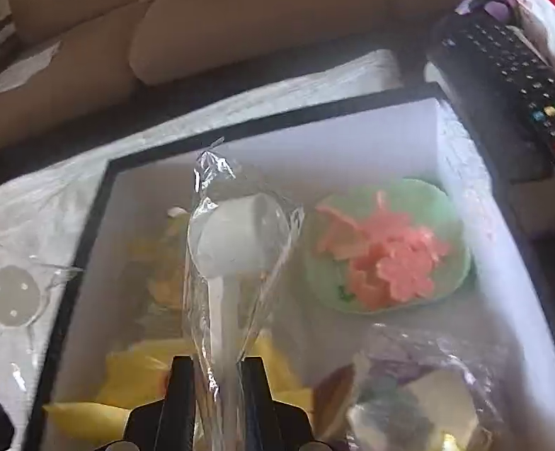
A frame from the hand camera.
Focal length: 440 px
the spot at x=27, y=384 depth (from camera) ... 35.1 cm
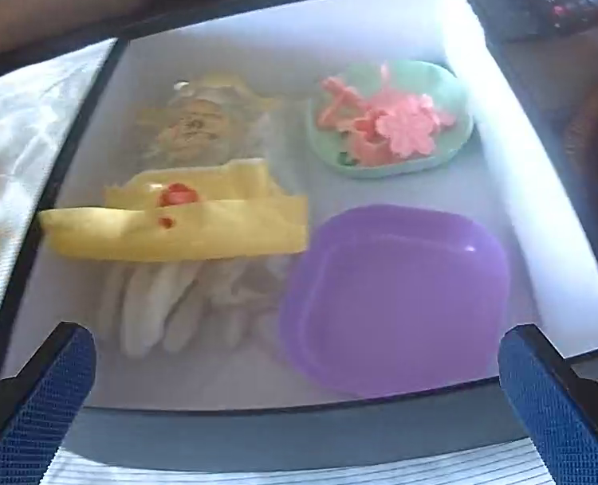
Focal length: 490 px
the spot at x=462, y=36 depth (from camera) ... 33.2 cm
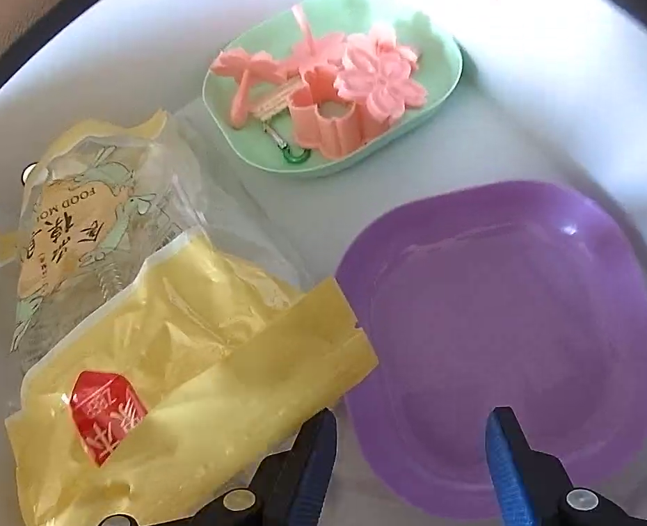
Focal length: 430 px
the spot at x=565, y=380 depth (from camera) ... 14.6 cm
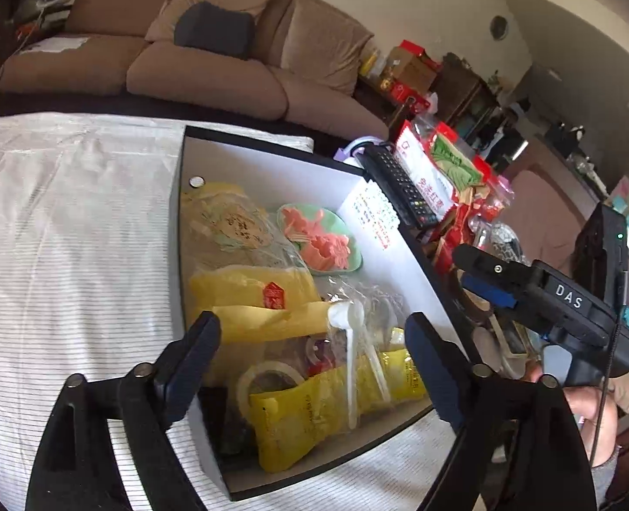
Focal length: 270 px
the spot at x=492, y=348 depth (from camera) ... 31.6 cm
